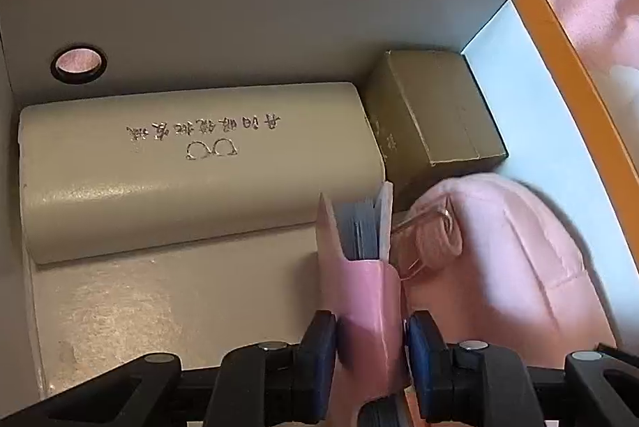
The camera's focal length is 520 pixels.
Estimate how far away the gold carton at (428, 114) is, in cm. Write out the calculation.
Actual span ≈ 5.1 cm
Edges: (376, 138), (480, 92)
Span in the image = √((480 − 376)² + (138 − 92)²) = 114 px
Distance from the camera = focal length × actual span / span in the image = 520 × 5.1 / 114 = 23.3 cm
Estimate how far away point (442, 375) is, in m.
0.099
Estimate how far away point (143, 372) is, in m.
0.085
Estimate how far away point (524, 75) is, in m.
0.205
